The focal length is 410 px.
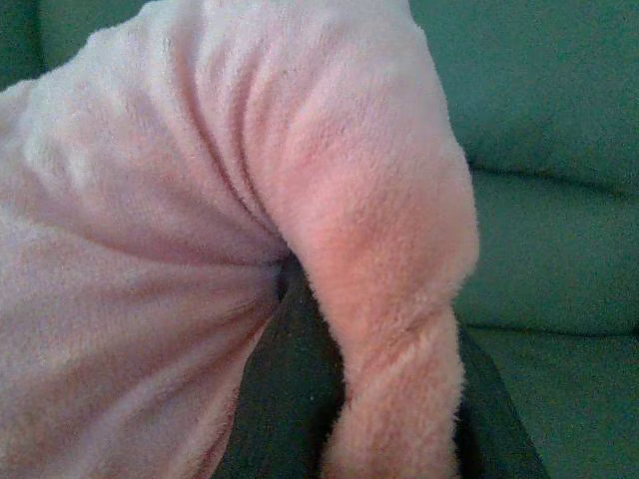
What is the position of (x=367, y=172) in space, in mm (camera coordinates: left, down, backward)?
(-7, -10, -61)

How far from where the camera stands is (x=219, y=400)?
0.084m

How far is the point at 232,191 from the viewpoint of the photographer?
3.65 inches

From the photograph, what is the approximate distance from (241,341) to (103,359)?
2.9cm

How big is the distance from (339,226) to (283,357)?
0.85 inches

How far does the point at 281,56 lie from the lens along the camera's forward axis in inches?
3.18

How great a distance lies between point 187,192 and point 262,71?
3.1 cm

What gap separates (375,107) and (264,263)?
1.95 inches

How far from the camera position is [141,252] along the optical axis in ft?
0.295

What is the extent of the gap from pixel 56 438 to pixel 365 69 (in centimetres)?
8.5

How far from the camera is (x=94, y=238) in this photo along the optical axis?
8.8cm

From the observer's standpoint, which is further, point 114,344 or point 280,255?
point 280,255

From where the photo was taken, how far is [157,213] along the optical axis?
0.297 ft

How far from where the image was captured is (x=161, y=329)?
8.4 cm

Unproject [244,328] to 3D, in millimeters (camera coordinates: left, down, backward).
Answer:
(18, 22, -96)

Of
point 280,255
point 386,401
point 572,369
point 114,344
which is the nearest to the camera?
point 386,401

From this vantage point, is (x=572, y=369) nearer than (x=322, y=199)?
No

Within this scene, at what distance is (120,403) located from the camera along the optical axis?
77 mm

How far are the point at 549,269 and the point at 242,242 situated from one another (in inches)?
25.10

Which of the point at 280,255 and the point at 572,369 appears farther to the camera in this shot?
the point at 572,369

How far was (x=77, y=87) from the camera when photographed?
4.14 inches

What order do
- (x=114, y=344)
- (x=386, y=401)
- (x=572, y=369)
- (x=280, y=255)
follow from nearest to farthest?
(x=386, y=401)
(x=114, y=344)
(x=280, y=255)
(x=572, y=369)

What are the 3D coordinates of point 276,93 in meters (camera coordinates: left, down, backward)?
(0.009, -0.028, -0.079)
